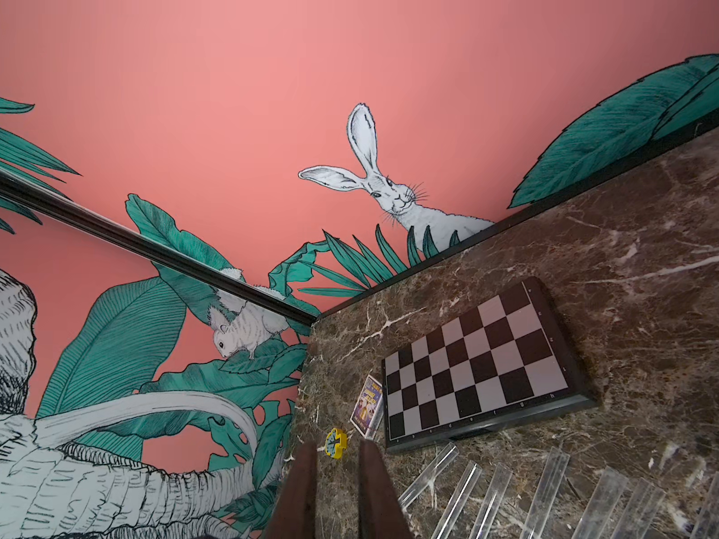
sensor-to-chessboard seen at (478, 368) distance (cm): 40
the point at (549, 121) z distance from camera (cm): 40
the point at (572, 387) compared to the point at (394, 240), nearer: point at (572, 387)
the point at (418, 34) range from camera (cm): 34
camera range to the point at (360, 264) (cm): 70
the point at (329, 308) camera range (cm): 89
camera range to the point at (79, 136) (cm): 51
